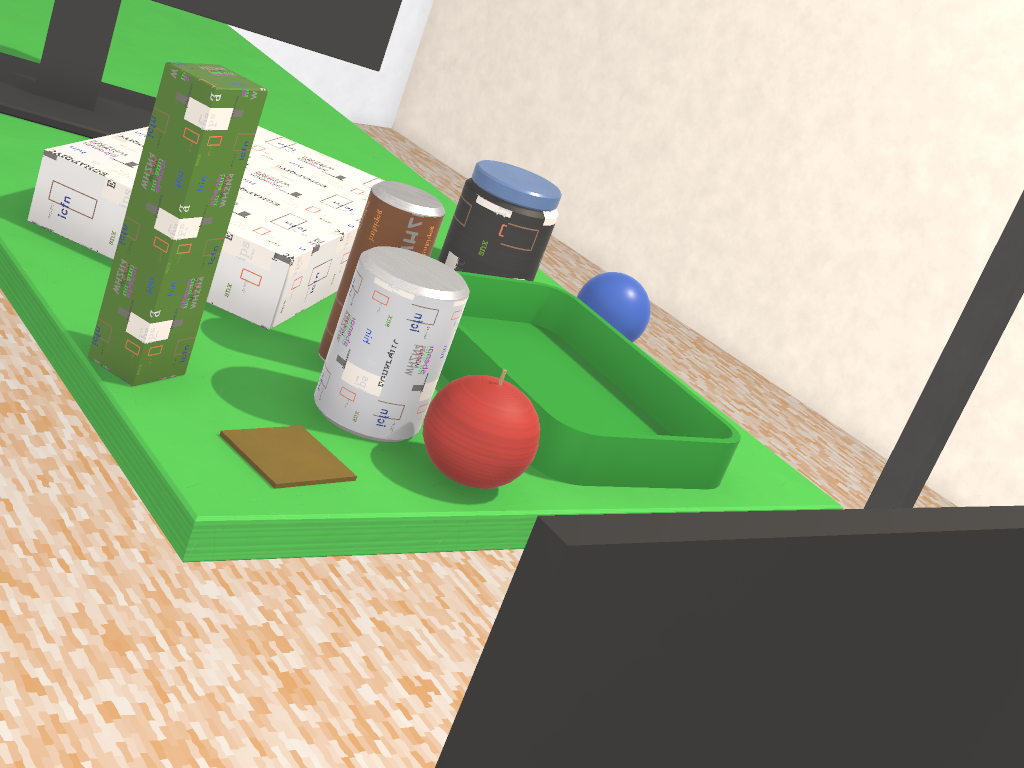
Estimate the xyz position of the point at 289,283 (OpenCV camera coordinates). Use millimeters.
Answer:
(-160, -72, 1038)

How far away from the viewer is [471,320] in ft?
3.943

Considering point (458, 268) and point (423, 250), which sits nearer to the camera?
point (423, 250)

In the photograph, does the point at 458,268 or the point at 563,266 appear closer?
the point at 458,268

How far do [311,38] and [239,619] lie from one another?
1.088 meters

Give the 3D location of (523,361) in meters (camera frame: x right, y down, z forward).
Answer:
(0.009, -0.018, 1.157)

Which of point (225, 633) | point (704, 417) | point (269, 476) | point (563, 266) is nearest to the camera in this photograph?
point (269, 476)

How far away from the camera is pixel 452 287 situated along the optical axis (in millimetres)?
916

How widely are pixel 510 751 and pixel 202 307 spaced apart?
0.433 meters

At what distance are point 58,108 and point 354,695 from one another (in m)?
1.087

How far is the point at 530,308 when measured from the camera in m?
1.240

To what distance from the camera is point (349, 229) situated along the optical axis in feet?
3.692

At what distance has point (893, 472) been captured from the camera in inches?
94.63

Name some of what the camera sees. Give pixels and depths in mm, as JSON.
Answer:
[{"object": "ball", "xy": [618, 302], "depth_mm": 1227}, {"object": "jar", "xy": [501, 222], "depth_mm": 1255}]

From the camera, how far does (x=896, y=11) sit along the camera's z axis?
3.897 metres

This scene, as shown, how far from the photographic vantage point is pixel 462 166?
16.817 ft

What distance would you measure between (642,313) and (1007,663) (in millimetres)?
523

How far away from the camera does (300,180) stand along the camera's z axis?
1.199 meters
